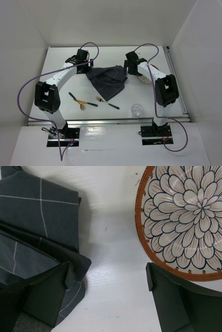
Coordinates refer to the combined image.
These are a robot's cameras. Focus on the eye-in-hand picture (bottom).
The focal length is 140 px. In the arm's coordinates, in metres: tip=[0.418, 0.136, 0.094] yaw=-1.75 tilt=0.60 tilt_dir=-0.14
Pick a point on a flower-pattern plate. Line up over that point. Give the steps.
Flower-pattern plate: at (184, 217)
Going straight down, the gripper lands at: (112, 247)
Error right in the image ≈ 0.109 m
Error up in the image ≈ 0.047 m
Image right, in the arm's axes = (cos(yaw), sin(yaw)) = (cos(-1.75), sin(-1.75)) = (-0.178, -0.984)
Image up, in the arm's axes = (-sin(yaw), cos(yaw)) = (0.984, -0.178)
Move = error right × image right + error up × image up = 0.109 × (-0.178, -0.984) + 0.047 × (0.984, -0.178) = (0.027, -0.116) m
Goal = tip + move = (0.418, 0.136) + (0.027, -0.116) = (0.445, 0.020) m
Distance to move = √(0.027² + (-0.116)²) = 0.119 m
Already lined up (within 0.02 m)? 0.119 ≥ 0.02, so no
